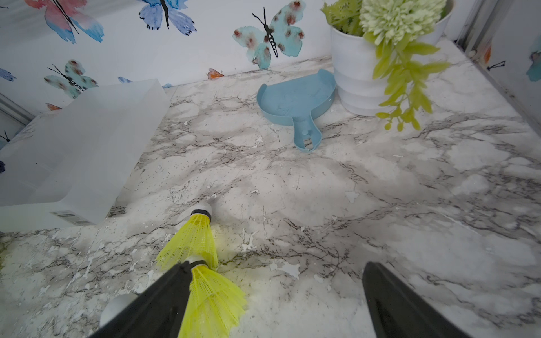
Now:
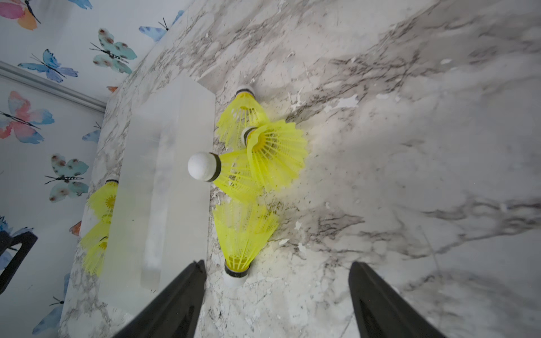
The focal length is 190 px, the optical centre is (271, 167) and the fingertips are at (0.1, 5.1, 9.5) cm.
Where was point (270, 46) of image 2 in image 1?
[240, 172]
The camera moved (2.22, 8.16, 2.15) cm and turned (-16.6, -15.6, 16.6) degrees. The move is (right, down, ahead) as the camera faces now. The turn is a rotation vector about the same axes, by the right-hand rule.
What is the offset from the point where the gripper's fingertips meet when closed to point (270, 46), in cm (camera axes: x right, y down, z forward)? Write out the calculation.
Same point in image 1: (240, 172)
Lens distortion: small, but non-square pixels can throw off triangulation
Depth ≈ 25.7 cm
Right of the camera ≈ -0.2 cm
Down from the camera ≈ -15.4 cm
Offset = (right, down, depth) − fingertips = (-0.2, -15.4, 25.7) − (0.1, 5.1, 9.5) = (-0.3, -20.5, 16.2) cm
Between the fingers? no
